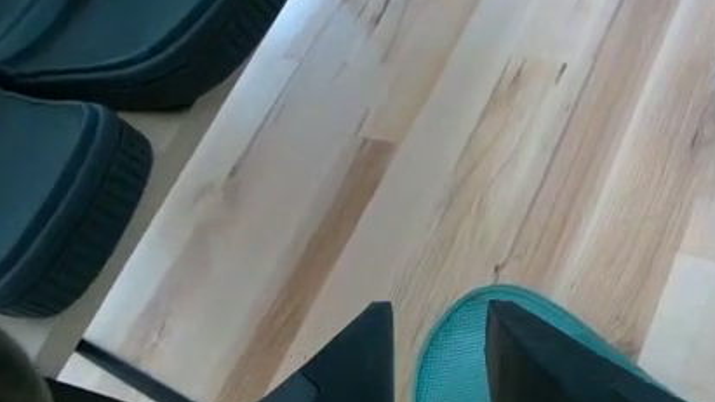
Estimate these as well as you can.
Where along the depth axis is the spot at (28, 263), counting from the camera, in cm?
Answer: 16.5
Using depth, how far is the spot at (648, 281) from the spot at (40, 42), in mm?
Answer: 301
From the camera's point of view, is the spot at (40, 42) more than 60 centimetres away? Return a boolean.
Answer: false
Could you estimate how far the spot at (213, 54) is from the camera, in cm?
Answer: 20.0
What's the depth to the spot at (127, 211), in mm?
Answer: 186
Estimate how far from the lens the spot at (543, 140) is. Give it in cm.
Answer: 32.0
